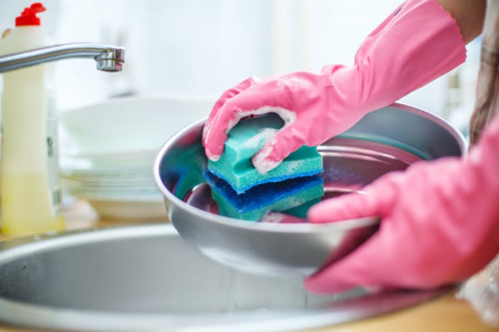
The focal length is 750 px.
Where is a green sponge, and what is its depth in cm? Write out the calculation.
Position in the image: (250, 145)
Opposite edges: (208, 161), (321, 158)
Span in pixels = √((321 - 208)² + (161 - 158)²) = 113 px
Actual span ≈ 10.2 cm
Depth = focal length × actual span / span in pixels = 750 × 10.2 / 113 = 67.7 cm
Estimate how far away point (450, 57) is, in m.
0.69
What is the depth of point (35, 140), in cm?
76.6
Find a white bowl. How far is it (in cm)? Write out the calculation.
Position in the image: (128, 124)
Opposite edges: (61, 138), (212, 105)
Span in pixels = √((212 - 61)² + (138 - 105)²) = 155 px
Actual span ≈ 17.7 cm
Depth = focal length × actual span / span in pixels = 750 × 17.7 / 155 = 85.6 cm
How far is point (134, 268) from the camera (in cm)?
76.5
